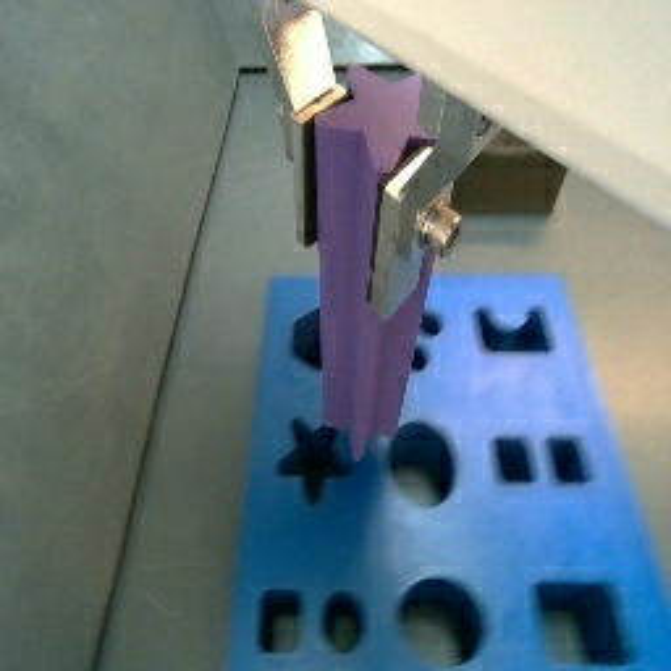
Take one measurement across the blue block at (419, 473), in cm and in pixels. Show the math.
Real size ≈ 22.8 cm
Opposite edges: (250, 473), (625, 473)
Size in the image = 625 - 250 = 375 px
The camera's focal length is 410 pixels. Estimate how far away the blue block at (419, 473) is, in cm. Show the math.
Depth = focal length * real size / size in the image = 410 * 22.8 / 375 = 24.9 cm
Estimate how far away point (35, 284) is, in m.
0.28
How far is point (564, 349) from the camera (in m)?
0.29
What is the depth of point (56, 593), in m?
0.24
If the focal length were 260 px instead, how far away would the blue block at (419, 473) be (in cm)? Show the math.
Depth = focal length * real size / size in the image = 260 * 22.8 / 375 = 15.8 cm
